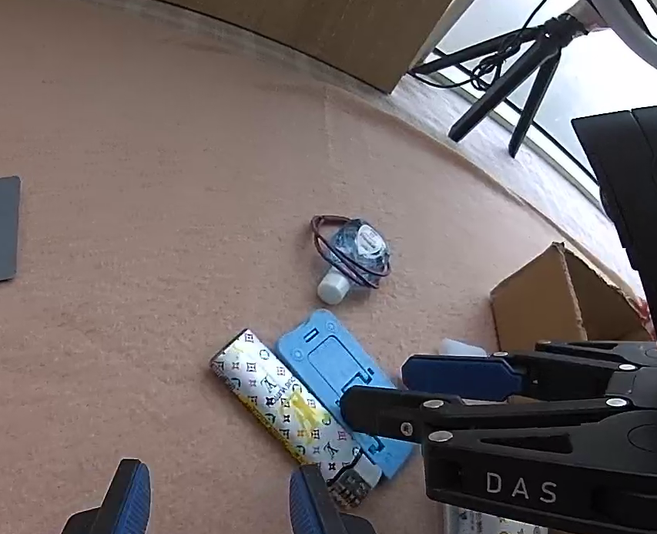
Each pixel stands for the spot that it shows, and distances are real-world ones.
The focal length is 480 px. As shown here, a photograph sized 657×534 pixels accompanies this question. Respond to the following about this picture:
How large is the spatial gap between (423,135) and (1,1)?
0.347 meters

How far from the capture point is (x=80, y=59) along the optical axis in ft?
0.781

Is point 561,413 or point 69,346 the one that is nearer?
point 561,413

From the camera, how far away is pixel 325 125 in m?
0.323

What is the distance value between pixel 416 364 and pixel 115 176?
16.4 cm

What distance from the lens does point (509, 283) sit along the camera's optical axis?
1.007 feet

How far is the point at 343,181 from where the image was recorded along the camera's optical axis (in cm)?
29.6

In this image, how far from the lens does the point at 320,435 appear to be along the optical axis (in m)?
0.174

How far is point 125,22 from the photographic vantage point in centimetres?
28.5

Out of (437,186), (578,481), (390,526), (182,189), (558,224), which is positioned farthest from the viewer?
(558,224)

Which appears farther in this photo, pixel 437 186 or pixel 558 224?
pixel 558 224

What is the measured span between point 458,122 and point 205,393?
39.3 centimetres

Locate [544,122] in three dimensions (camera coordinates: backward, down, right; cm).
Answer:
(-64.7, -22.6, 33.6)

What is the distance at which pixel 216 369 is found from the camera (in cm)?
17.0

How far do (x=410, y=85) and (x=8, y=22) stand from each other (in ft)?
1.286

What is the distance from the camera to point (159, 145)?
22.8 cm

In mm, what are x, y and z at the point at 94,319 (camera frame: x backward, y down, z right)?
(-158, 18, -86)

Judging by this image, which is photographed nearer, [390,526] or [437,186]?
[390,526]

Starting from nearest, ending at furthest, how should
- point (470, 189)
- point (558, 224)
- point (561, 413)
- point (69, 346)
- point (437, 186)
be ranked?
point (561, 413)
point (69, 346)
point (437, 186)
point (470, 189)
point (558, 224)

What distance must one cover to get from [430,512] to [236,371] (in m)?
0.114

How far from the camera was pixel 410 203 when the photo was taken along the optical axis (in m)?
0.328

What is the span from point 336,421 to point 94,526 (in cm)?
11.9

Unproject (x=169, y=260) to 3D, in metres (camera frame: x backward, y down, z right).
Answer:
(-0.191, -0.003, -0.066)
